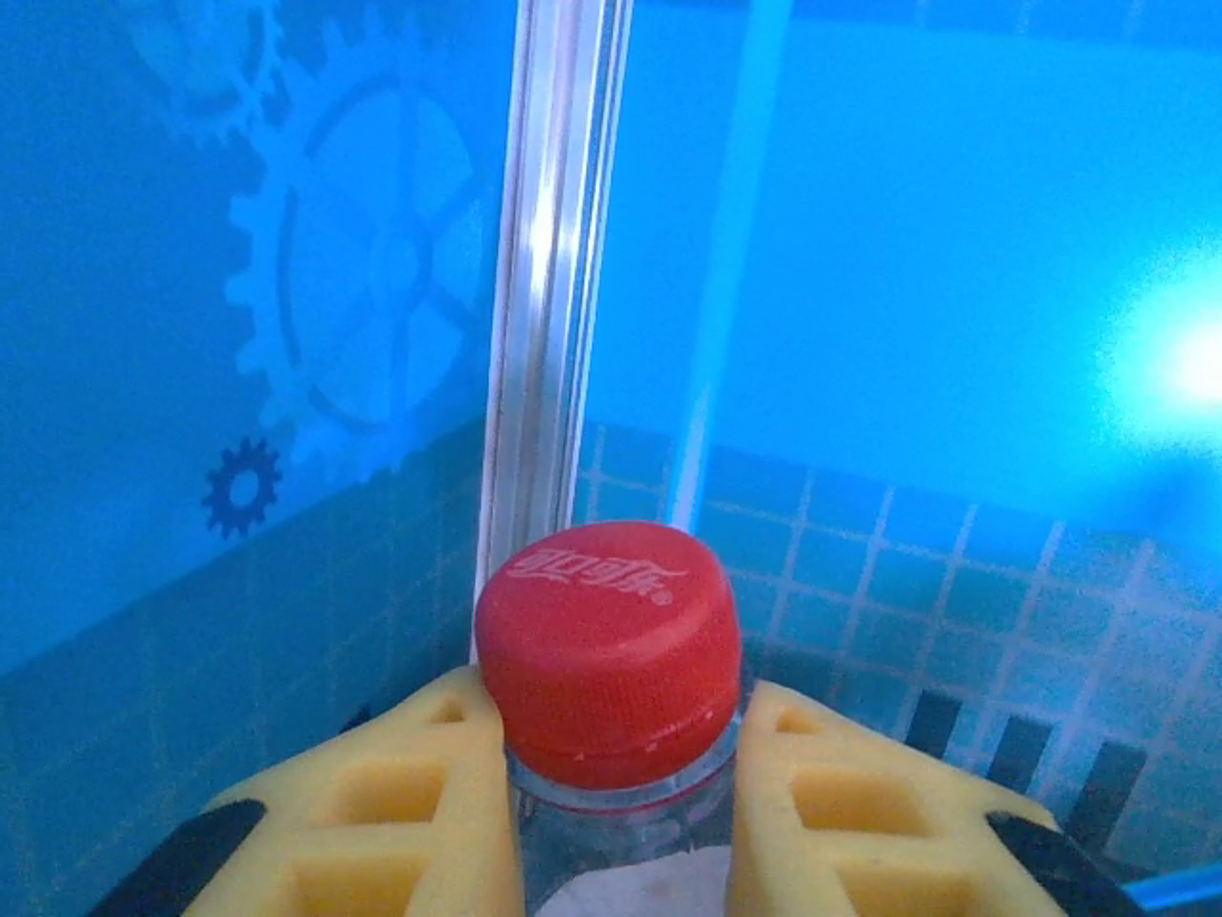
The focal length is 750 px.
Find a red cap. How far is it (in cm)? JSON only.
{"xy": [608, 640], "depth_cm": 7.5}
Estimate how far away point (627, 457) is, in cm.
39.0
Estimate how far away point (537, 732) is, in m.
0.08
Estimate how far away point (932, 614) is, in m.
0.37
